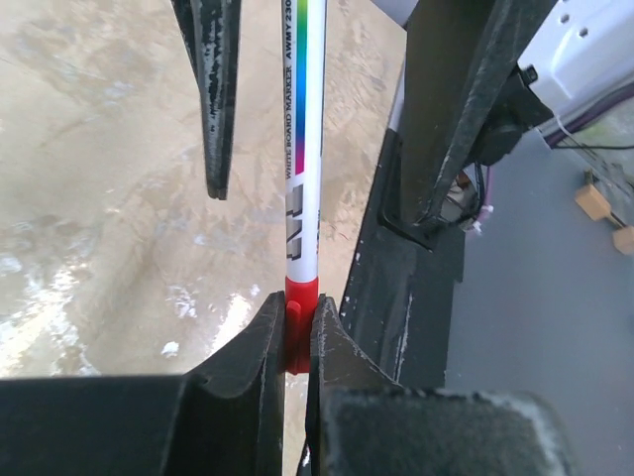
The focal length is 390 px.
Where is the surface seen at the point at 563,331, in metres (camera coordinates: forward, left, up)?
(0.456, -0.286, -0.108)

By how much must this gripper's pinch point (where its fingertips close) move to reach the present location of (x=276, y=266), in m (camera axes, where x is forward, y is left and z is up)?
(0.153, 0.028, 0.005)

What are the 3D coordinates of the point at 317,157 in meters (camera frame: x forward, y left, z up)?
(0.104, 0.002, 0.023)

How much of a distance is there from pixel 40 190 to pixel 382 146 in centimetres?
31.5

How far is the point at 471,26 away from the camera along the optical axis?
87 millimetres

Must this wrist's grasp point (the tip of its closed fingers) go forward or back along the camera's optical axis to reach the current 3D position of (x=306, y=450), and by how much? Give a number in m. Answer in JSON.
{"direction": "forward", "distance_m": 0.110}

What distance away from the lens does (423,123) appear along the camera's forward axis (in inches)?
4.18

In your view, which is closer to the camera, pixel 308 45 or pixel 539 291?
pixel 308 45

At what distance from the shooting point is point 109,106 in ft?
0.908

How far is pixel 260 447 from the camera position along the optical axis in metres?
0.087

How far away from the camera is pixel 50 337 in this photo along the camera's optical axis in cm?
21.0

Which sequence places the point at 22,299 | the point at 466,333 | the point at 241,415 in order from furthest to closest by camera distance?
1. the point at 466,333
2. the point at 22,299
3. the point at 241,415

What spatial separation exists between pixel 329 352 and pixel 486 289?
0.362 m

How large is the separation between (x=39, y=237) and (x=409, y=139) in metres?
0.224

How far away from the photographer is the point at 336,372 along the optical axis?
0.275 feet

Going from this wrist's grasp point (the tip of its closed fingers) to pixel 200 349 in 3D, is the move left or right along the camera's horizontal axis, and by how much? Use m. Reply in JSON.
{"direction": "left", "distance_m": 0.071}

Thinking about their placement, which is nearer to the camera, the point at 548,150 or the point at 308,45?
the point at 308,45

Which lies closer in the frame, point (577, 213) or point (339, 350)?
point (339, 350)

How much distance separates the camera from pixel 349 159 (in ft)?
1.282

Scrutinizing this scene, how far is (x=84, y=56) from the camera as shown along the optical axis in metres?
0.282

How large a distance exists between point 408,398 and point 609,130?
76.7 cm

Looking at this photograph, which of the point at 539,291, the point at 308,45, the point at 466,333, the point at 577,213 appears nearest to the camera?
the point at 308,45

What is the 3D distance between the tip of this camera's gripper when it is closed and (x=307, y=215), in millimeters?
49

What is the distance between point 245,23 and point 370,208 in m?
0.225

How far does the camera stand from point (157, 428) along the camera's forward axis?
0.038 metres

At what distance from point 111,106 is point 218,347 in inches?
7.46

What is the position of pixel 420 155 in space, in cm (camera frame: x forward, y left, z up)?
(10.6, -2.7, 2.4)
